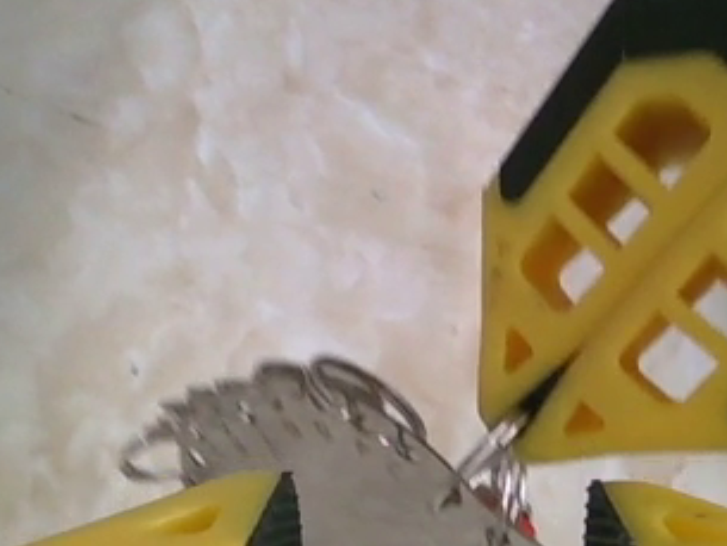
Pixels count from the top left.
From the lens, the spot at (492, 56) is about 445 mm away.
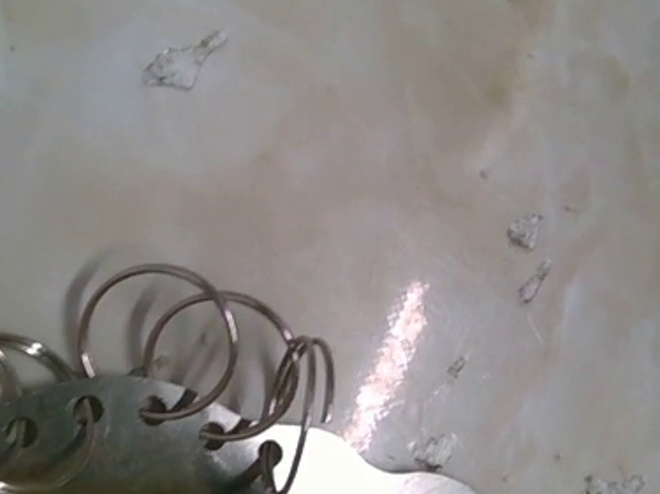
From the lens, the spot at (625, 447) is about 139 mm away.
